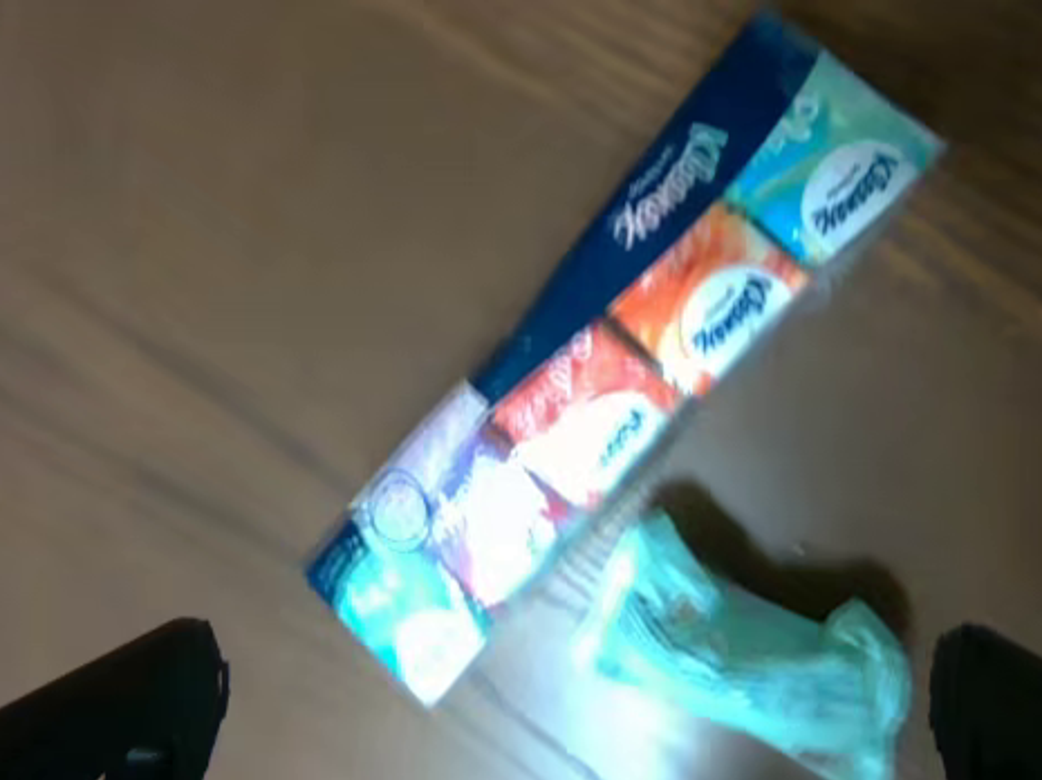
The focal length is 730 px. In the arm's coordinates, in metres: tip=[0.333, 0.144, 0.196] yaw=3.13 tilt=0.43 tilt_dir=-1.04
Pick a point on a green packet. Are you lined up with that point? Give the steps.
Green packet: at (798, 682)
Spot straight below the gripper: (688, 444)
Gap right in the image ≈ 0.043 m
Gap up in the image ≈ -0.075 m
Image right, in the arm's axes = (cos(yaw), sin(yaw)) = (cos(3.13), sin(3.13)) = (-1.000, 0.012)
Image up, in the arm's axes = (-sin(yaw), cos(yaw)) = (-0.012, -1.000)
Move = gap right · image right + gap up · image up = 0.043 · (-1.000, 0.012) + (-0.075) · (-0.012, -1.000) = (-0.042, 0.076) m
New position = tip + move = (0.333, 0.144) + (-0.042, 0.076) = (0.291, 0.220) m
Length of the move = √((-0.042)² + 0.076²) = 0.087 m
Lined up (within 0.02 m)? 0.087 ≥ 0.02, so no
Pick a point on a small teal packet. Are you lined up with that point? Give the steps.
Small teal packet: at (843, 155)
Spot straight below the gripper: (688, 444)
Gap right in the image ≈ 0.049 m
Gap up in the image ≈ 0.099 m
Image right, in the arm's axes = (cos(yaw), sin(yaw)) = (cos(3.13), sin(3.13)) = (-1.000, 0.012)
Image up, in the arm's axes = (-sin(yaw), cos(yaw)) = (-0.012, -1.000)
Move = gap right · image right + gap up · image up = 0.049 · (-1.000, 0.012) + 0.099 · (-0.012, -1.000) = (-0.050, -0.098) m
New position = tip + move = (0.333, 0.144) + (-0.050, -0.098) = (0.283, 0.046) m
Length of the move = √((-0.050)² + (-0.098)²) = 0.110 m
Lined up (within 0.02 m)? 0.110 ≥ 0.02, so no
